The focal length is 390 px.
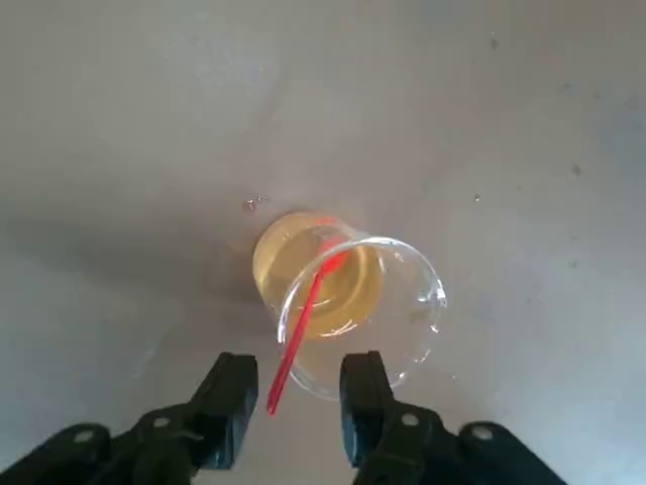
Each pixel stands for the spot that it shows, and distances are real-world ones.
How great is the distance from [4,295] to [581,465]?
529mm

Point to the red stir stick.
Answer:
(294, 346)

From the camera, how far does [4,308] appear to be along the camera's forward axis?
0.211 metres

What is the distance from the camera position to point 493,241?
11.83 inches

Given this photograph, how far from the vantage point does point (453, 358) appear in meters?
0.318

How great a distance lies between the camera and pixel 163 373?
0.809 ft

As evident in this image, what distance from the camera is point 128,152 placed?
210 mm

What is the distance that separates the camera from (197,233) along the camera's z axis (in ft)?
0.762

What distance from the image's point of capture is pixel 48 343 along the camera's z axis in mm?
222

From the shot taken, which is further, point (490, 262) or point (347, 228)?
point (490, 262)

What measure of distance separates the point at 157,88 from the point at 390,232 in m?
0.167

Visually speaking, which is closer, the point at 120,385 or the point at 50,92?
the point at 50,92

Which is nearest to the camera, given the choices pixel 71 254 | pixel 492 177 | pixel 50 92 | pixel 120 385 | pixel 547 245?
pixel 50 92

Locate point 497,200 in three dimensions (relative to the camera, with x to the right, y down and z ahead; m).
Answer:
(0.128, -0.035, 0.292)

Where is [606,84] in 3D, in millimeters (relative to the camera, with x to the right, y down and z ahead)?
(215, -125, 297)

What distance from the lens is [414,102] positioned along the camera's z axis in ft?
0.831

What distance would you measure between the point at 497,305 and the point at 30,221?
12.71 inches
